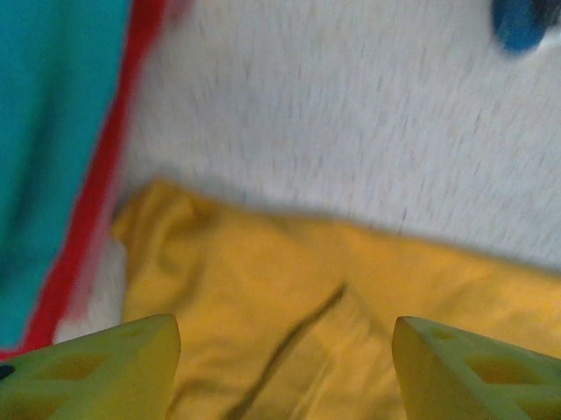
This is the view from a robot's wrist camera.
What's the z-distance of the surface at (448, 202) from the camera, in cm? 24.2 centimeters
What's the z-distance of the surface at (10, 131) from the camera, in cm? 9.9 centimeters
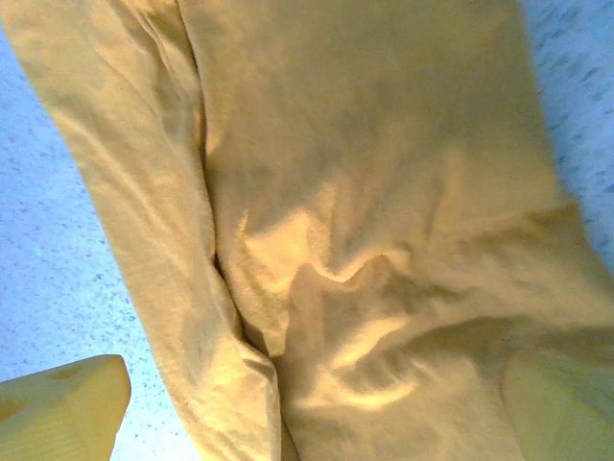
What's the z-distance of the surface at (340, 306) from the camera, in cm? 16.3 centimeters
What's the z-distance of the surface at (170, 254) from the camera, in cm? 20.8 centimeters
